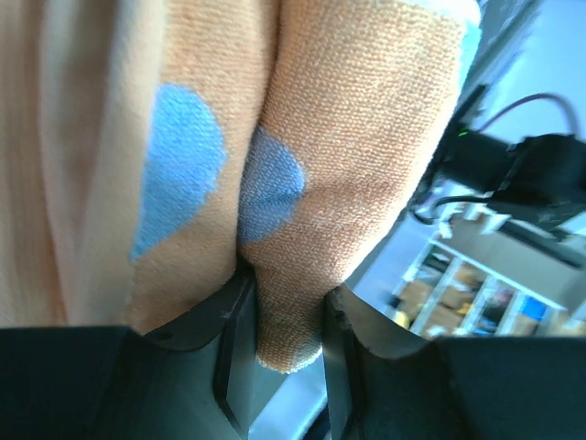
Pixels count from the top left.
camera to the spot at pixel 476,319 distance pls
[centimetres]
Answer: ~300.4cm
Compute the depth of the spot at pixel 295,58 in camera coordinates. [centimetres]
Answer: ~8.9cm
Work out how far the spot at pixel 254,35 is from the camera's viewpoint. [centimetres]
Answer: ~8.4cm
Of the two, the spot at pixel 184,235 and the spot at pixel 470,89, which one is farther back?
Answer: The spot at pixel 470,89
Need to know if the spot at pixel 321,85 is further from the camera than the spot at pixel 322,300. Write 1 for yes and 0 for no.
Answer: 0
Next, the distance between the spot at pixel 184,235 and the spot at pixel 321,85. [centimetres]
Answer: ~5.4cm
